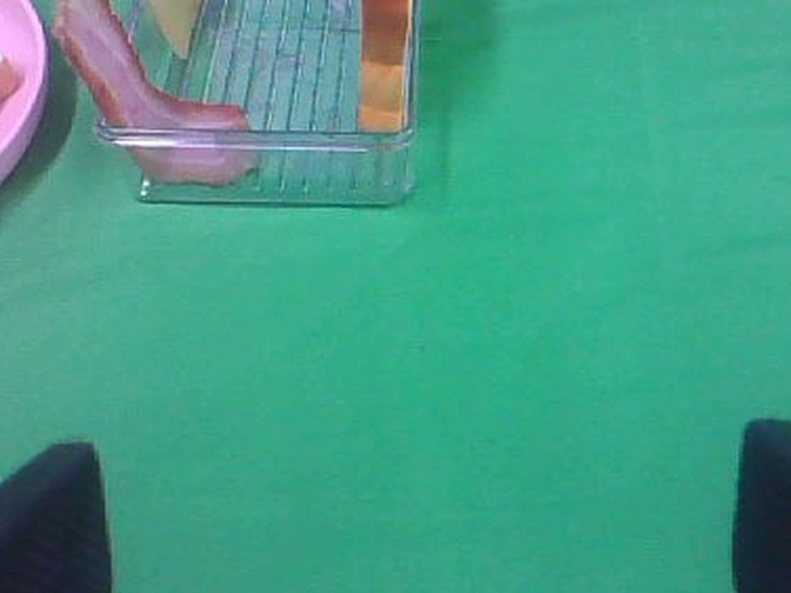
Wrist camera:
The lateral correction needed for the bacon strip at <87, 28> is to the left.
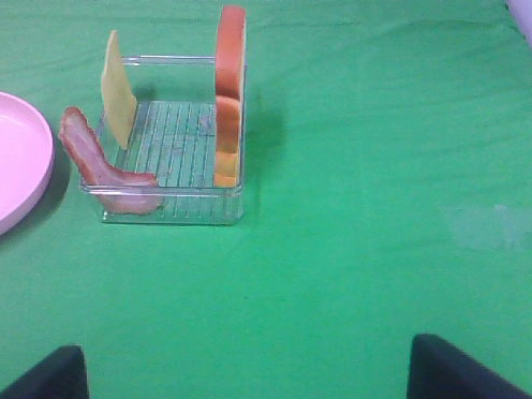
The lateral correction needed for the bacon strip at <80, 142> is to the left.
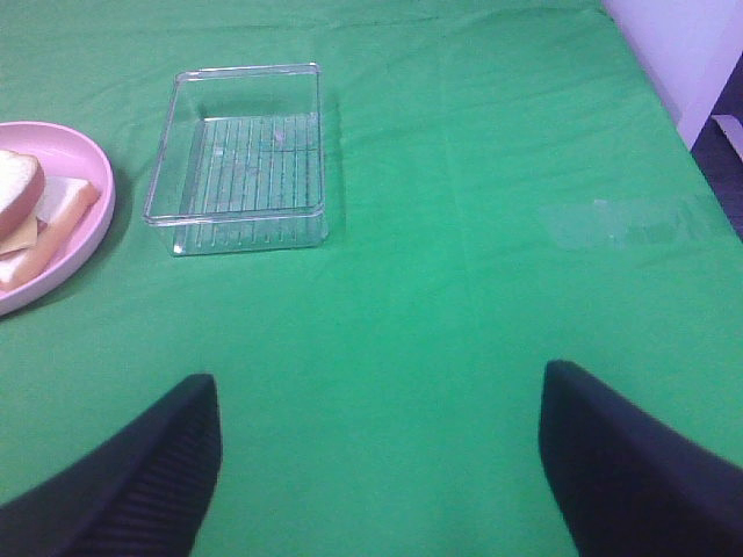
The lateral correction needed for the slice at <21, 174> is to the left.
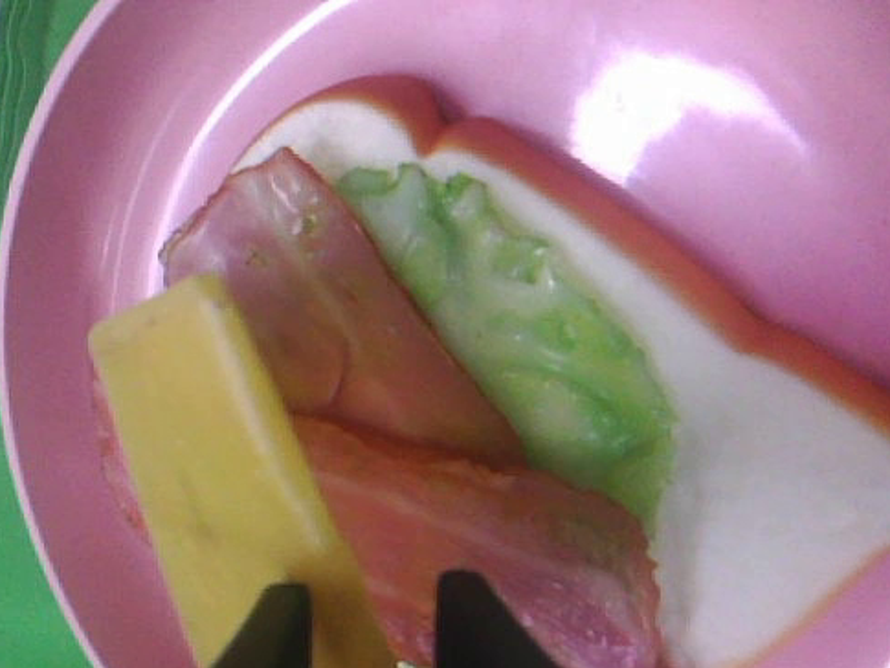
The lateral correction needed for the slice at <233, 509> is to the left.
